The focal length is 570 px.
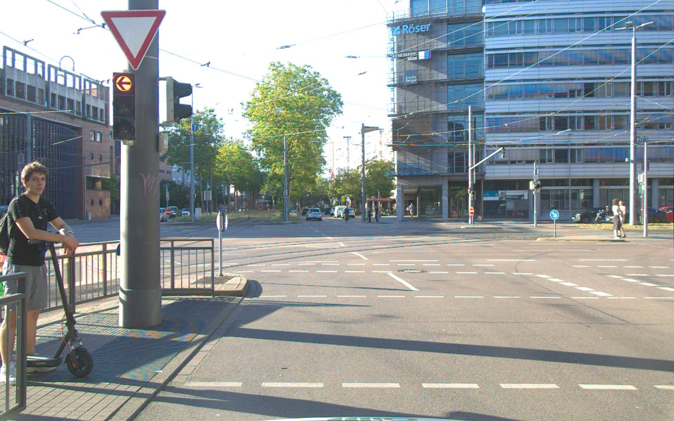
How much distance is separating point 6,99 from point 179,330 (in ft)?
243

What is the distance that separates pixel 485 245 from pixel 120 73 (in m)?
18.0

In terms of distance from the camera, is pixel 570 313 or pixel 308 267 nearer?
pixel 570 313

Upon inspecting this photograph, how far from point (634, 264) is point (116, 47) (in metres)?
14.7

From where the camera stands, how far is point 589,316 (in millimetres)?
8284

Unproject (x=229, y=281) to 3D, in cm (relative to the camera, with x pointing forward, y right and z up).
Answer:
(1125, -225, -140)

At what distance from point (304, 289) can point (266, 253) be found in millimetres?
9268

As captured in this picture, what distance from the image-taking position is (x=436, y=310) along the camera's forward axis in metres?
8.61

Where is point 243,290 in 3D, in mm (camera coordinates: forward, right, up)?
(10095, -1764, -1415)

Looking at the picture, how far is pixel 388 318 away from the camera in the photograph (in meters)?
8.11

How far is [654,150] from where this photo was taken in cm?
5884

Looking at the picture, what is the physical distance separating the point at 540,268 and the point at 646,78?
53.5m

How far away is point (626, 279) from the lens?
1296 centimetres

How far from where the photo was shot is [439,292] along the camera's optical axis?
10.7m

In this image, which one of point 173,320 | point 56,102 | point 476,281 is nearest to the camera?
point 173,320

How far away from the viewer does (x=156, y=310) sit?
738 cm

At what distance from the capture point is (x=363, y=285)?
11474mm

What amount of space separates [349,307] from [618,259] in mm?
11850

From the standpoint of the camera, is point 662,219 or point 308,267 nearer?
point 308,267

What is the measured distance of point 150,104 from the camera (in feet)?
24.1

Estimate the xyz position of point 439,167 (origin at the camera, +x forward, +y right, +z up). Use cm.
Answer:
(6309, 1079, 425)

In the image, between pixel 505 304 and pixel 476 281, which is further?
pixel 476 281

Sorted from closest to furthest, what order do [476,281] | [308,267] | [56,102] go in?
[476,281], [308,267], [56,102]
